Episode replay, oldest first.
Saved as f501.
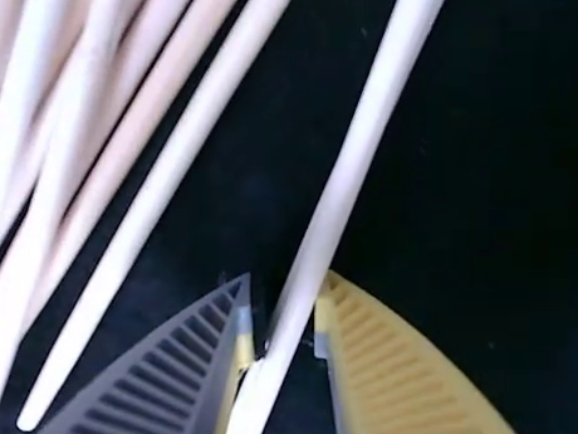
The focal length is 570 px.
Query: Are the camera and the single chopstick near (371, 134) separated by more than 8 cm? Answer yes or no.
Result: yes
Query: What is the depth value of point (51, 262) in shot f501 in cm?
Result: 11.5
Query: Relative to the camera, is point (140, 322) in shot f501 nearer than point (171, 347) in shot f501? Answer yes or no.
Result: no
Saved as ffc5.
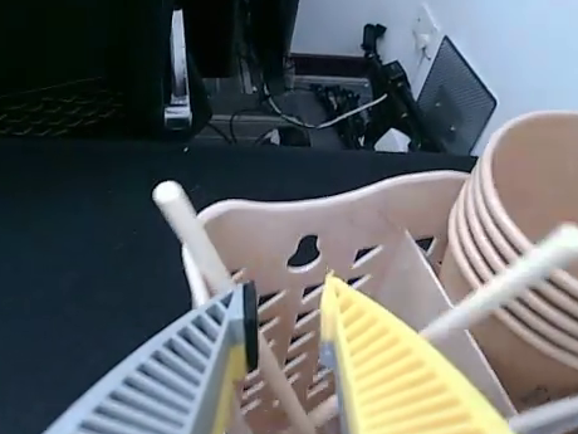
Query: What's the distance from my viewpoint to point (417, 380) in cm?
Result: 9.2
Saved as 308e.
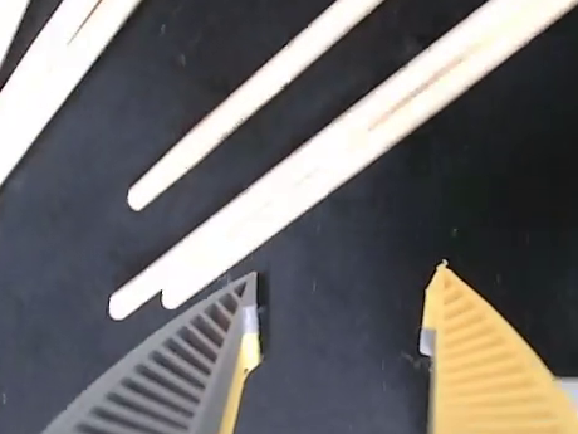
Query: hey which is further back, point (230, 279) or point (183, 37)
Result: point (230, 279)
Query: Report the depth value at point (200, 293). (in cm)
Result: 15.9
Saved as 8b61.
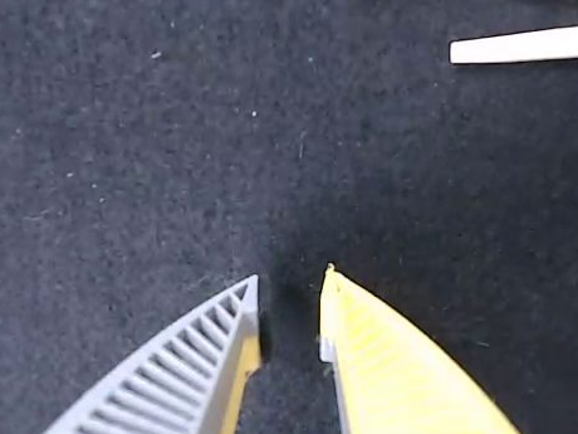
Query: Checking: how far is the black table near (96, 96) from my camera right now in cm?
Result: 12.3
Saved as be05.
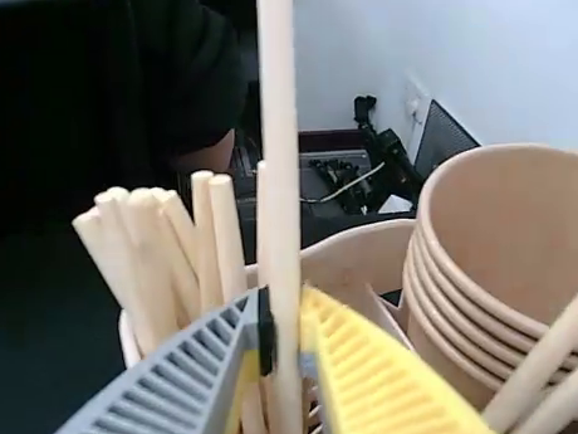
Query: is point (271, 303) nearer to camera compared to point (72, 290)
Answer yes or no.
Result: yes
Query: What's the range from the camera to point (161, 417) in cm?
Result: 8.5
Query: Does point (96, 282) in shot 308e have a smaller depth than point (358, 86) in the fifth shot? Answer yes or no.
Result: yes
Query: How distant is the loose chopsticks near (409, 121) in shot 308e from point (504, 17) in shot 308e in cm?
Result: 3.0
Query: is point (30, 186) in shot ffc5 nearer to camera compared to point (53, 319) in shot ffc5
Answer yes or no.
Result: no
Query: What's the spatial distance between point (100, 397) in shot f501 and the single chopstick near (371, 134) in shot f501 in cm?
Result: 6.4
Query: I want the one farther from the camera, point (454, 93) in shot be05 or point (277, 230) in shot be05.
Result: point (454, 93) in shot be05
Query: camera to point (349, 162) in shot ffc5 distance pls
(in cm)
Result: 41.6
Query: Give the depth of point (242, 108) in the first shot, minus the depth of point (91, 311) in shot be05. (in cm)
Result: -23.5
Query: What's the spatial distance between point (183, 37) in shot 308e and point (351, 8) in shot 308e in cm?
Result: 3.9
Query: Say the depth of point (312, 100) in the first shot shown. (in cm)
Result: 10.5
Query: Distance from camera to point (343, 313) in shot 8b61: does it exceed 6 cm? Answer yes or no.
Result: yes
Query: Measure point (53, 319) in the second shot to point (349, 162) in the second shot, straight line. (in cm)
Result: 22.3
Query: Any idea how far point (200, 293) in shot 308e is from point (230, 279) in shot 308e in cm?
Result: 1.0
